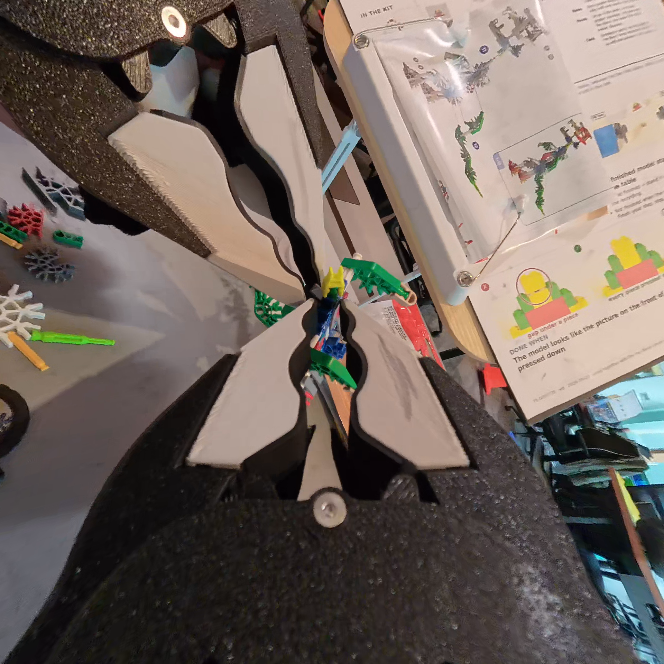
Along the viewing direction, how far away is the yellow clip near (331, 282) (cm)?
14 cm
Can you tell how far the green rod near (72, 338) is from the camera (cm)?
17 cm
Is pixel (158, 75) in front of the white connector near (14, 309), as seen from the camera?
Yes
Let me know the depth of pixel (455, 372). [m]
2.63 m
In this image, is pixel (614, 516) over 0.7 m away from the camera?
Yes
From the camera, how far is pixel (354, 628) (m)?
0.04 m
